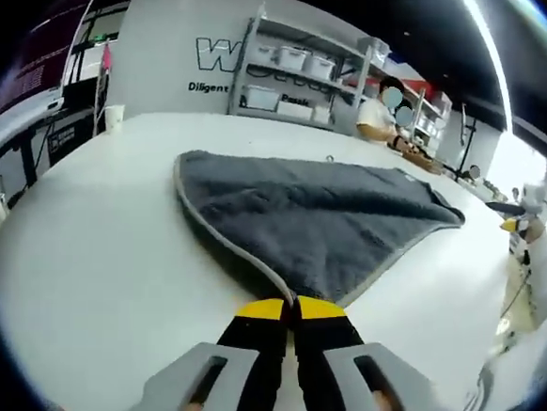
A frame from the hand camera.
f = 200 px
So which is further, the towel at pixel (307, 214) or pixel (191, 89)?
pixel (191, 89)
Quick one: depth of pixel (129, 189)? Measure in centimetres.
21.4 centimetres.
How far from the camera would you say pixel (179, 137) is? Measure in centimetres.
The depth is 44.9 centimetres.
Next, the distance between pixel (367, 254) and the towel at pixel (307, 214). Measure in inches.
That's roughly 3.3 inches.
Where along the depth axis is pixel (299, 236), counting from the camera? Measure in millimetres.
That's 195 millimetres.
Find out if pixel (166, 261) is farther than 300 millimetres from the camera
No.
